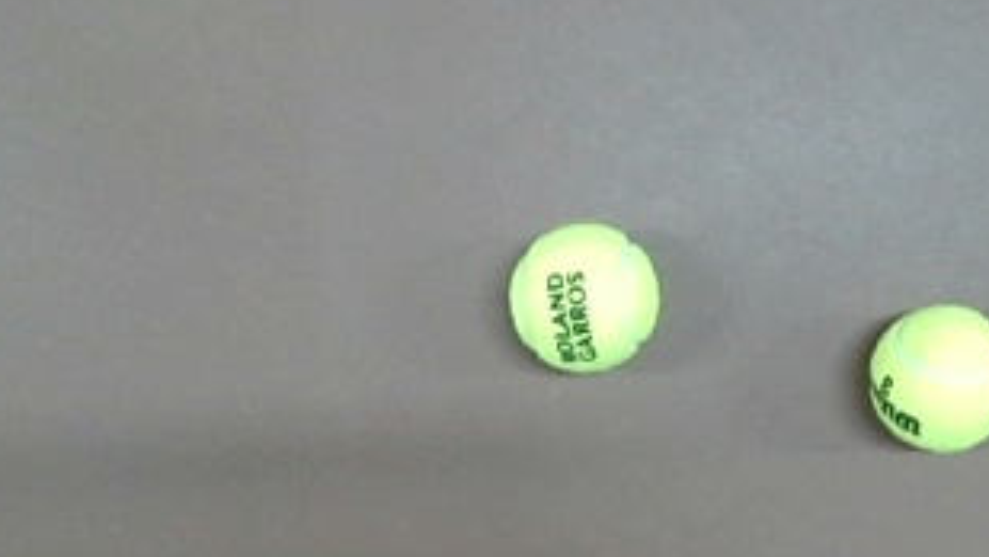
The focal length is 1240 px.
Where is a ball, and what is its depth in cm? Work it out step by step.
Position in the image: (587, 299)
Opposite edges: (532, 245), (636, 349)
Size in the image = √((636 - 532)² + (349 - 245)²) = 147 px
Actual size ≈ 6.6 cm
Depth = focal length × actual size / size in the image = 1240 × 6.6 / 147 = 55.7 cm
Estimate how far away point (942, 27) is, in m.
0.58
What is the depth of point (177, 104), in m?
0.60
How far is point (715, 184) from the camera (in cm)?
59.9
